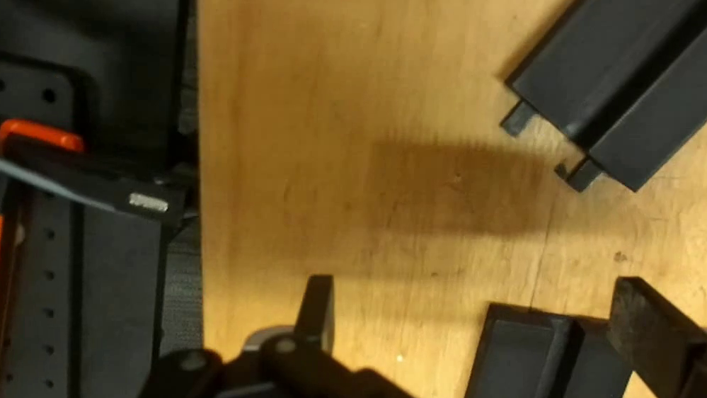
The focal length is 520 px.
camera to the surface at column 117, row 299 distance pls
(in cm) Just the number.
32.9
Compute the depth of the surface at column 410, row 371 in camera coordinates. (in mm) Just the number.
237
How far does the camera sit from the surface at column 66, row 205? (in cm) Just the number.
30.0
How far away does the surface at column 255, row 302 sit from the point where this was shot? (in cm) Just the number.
22.9
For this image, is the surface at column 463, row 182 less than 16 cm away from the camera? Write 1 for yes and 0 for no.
0
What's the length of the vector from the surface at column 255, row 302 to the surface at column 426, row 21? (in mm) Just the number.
136
